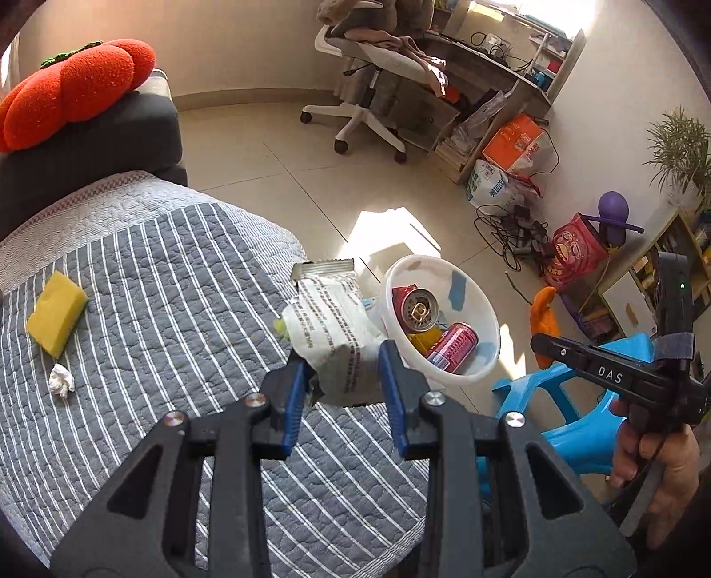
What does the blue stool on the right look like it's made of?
It looks like it's made of plastic.

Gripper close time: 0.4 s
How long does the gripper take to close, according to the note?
0.4 s

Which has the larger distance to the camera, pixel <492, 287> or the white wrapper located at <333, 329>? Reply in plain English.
Pixel <492, 287> is more distant.

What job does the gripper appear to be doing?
It seems to be clearing up litter by putting it into a bin.

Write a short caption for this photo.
A gripper tidying a sunlit room

